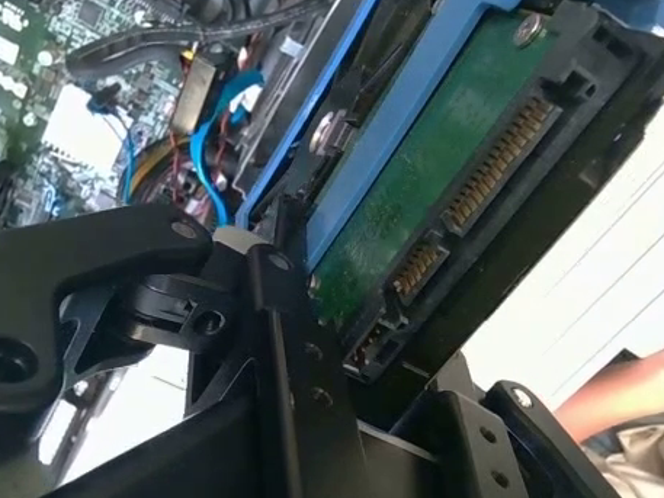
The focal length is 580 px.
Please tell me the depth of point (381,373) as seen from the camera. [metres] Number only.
0.114
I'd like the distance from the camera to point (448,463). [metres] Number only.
0.093
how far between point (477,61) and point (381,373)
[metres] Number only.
0.063
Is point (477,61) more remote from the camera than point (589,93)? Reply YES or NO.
YES
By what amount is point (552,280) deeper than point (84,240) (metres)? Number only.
0.356
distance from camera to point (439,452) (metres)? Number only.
0.098
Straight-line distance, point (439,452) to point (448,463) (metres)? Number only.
0.005
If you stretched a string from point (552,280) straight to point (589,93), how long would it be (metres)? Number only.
0.382
